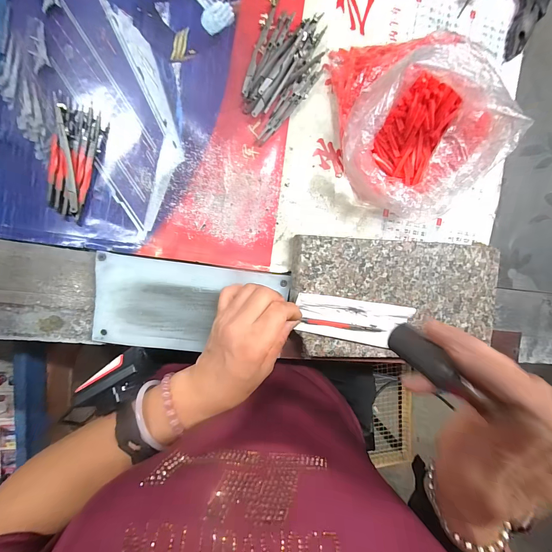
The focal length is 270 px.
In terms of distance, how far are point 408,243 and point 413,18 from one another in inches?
10.01

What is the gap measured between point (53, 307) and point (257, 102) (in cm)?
29.8

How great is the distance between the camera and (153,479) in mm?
177

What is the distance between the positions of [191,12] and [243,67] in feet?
0.23

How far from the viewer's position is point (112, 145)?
0.904 feet

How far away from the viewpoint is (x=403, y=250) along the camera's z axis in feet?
0.99

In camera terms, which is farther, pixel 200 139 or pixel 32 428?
pixel 32 428

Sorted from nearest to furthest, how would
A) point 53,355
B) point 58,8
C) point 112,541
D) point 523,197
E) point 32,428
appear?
point 112,541 → point 58,8 → point 523,197 → point 32,428 → point 53,355

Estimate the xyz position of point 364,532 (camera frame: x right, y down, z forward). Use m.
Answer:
(0.060, 0.173, 0.183)

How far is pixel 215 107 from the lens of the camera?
283 millimetres

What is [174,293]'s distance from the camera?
283 millimetres

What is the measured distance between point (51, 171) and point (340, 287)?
12.17 inches

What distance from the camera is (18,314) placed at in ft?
0.89

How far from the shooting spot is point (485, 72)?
0.23 meters

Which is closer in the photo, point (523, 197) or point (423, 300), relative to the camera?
point (423, 300)

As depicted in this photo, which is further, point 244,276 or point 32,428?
point 32,428

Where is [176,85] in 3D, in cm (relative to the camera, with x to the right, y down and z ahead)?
(-10.2, -19.5, 27.7)

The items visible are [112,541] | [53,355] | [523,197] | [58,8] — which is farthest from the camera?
[53,355]

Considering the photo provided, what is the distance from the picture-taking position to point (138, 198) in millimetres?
279

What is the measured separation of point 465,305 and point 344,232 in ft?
0.54

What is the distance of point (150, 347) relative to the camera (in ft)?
0.94

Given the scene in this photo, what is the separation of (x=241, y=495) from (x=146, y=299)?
0.19 metres

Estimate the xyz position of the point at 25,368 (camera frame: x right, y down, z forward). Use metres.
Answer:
(-0.351, 0.130, 0.378)
